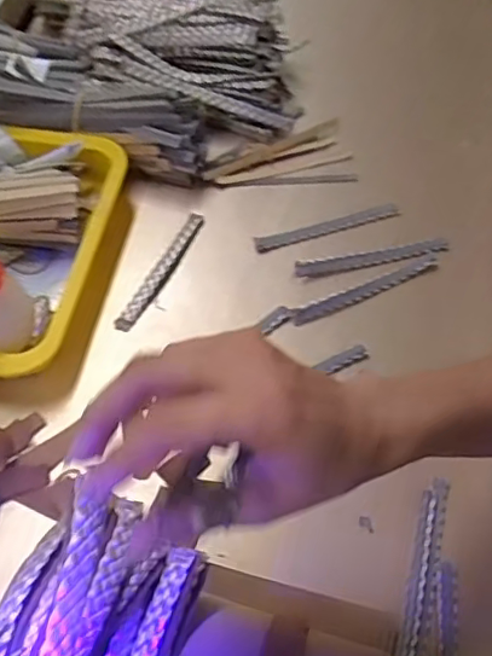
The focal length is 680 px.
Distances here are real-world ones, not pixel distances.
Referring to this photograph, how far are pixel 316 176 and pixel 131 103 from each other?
182mm

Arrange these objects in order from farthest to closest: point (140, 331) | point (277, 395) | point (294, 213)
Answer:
point (294, 213)
point (140, 331)
point (277, 395)

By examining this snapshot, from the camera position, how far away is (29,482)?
47.6cm

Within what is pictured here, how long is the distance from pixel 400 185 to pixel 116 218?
0.870ft

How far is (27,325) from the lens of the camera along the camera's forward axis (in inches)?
20.40

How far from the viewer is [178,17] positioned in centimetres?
65.6

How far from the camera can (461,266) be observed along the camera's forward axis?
59.8 centimetres

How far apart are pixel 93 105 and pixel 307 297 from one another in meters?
0.26

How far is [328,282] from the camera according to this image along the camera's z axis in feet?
1.91

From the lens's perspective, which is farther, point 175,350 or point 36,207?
point 36,207

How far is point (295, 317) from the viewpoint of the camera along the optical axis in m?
0.56

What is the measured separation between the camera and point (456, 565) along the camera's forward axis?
0.46 metres

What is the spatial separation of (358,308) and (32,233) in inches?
10.96

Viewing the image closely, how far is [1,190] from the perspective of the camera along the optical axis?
1.842ft

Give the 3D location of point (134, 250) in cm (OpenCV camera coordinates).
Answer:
(-9.9, -6.8, 61.1)

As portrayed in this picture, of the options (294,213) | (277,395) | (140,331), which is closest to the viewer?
(277,395)

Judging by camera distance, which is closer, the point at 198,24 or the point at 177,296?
the point at 177,296

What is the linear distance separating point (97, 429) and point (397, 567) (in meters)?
0.28

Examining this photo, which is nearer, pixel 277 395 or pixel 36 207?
pixel 277 395

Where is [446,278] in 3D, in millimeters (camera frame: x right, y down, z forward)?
(172, -42, 595)

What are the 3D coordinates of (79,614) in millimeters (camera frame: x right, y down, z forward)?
(-75, 129, 296)

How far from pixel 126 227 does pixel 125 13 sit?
0.20m

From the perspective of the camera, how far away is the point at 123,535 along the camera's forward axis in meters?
0.33
